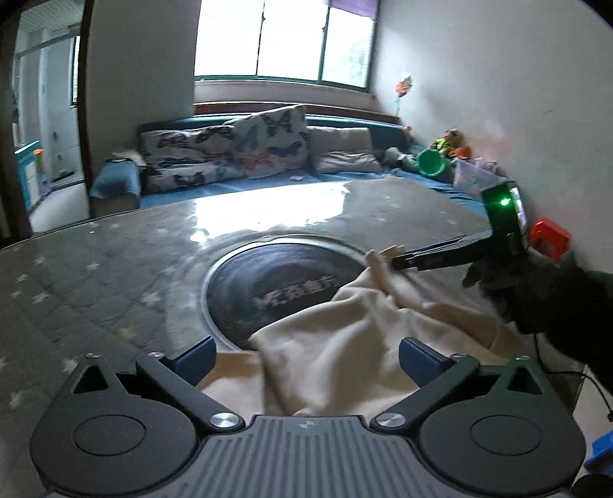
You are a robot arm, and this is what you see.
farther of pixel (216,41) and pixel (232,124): pixel (216,41)
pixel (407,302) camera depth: 0.32 meters
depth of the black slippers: not found
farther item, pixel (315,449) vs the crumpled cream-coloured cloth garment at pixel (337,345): the crumpled cream-coloured cloth garment at pixel (337,345)
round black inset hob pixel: (276,284)
